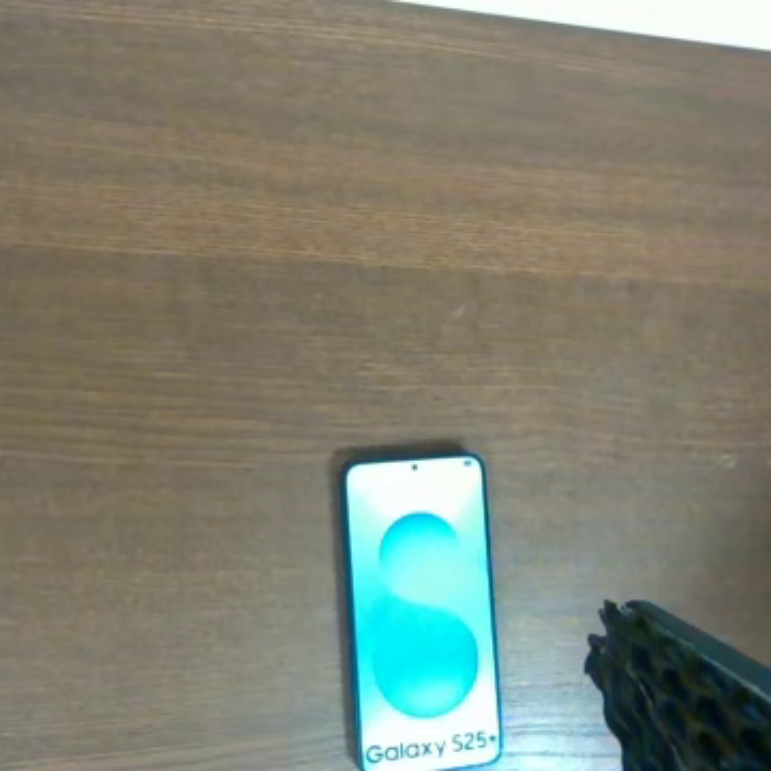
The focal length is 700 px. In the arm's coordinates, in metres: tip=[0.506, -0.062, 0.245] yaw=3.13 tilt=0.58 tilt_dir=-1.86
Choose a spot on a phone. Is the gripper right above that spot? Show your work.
Phone: pixel (414, 502)
Where the gripper would land: (198, 507)
Error right in the picture ≈ 0.108 m
Error up in the picture ≈ 0.003 m
Picture right, in the arm's axes = (cos(yaw), sin(yaw)) = (cos(3.13), sin(3.13)) = (-1.000, 0.012)
Picture up, in the arm's axes = (-sin(yaw), cos(yaw)) = (-0.012, -1.000)
Move = error right · picture right + error up · picture up = 0.108 · (-1.000, 0.012) + 0.003 · (-0.012, -1.000) = (-0.108, -0.002) m
New position = tip + move = (0.506, -0.062) + (-0.108, -0.002) = (0.398, -0.064) m
Distance to move = √((-0.108)² + (-0.002)²) = 0.108 m
Lined up (within 0.02 m)? 0.108 ≥ 0.02, so no
